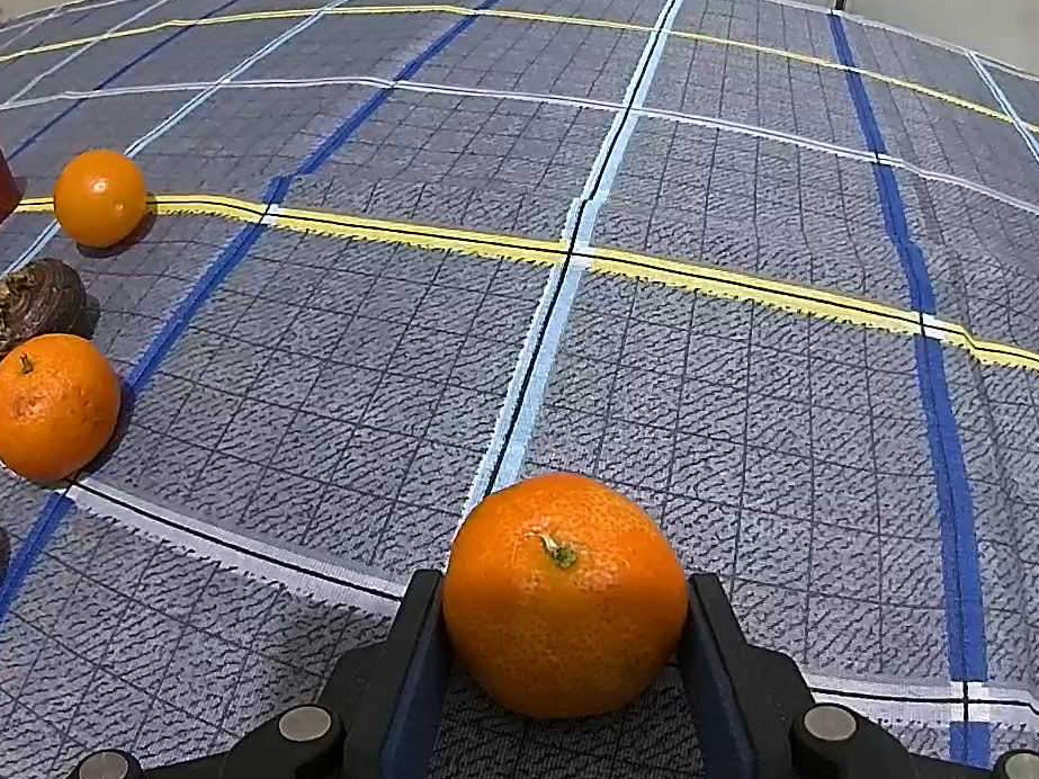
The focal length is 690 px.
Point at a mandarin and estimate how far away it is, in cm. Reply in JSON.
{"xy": [565, 641], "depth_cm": 9.8}
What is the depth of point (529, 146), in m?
0.237
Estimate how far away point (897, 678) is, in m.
0.117
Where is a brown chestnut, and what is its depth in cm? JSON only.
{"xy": [34, 310], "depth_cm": 15.2}
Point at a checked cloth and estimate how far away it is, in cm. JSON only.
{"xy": [794, 382], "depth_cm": 16.6}
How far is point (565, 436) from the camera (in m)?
0.154
